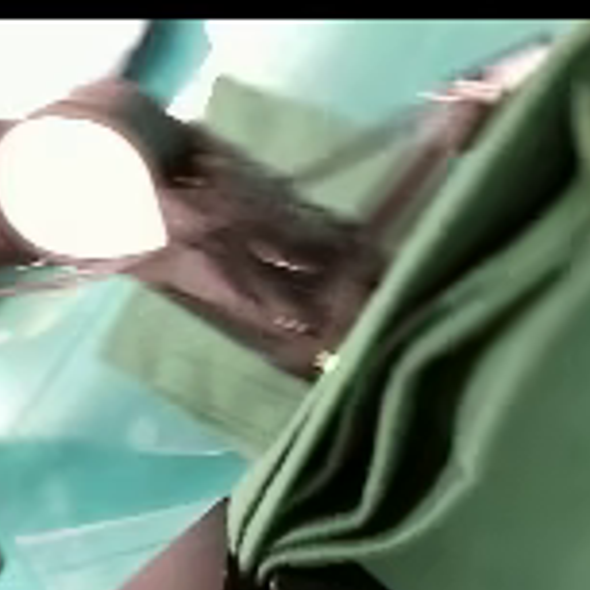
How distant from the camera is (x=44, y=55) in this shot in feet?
2.399

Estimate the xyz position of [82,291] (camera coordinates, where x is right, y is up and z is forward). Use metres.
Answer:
(-0.159, 0.004, 0.657)

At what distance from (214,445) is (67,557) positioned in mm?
156

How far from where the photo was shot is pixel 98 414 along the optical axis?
62.2 centimetres

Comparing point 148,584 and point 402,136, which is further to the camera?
point 402,136

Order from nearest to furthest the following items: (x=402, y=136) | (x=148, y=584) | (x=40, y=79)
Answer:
(x=148, y=584) < (x=402, y=136) < (x=40, y=79)

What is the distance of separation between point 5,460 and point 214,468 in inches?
8.46

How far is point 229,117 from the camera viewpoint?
0.603 m

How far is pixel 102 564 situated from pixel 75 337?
17.1 centimetres

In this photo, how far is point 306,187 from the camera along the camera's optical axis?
1.813ft

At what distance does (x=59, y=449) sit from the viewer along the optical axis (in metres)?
0.640

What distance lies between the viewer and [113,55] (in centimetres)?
68.1

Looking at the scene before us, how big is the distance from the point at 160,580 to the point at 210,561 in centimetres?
1.0

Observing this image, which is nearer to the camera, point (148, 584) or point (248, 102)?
point (148, 584)

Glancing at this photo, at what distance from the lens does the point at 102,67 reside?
68.6 cm

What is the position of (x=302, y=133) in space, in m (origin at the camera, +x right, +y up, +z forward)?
(0.004, 0.100, 0.565)

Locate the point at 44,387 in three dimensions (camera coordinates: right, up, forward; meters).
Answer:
(-0.192, -0.070, 0.663)

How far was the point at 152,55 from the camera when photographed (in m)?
0.660

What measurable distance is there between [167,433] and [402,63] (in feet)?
0.892

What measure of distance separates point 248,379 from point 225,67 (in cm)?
21.6

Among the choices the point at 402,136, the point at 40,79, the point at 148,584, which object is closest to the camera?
the point at 148,584

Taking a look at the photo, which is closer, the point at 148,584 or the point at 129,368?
the point at 148,584

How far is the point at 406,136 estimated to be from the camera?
20.41 inches
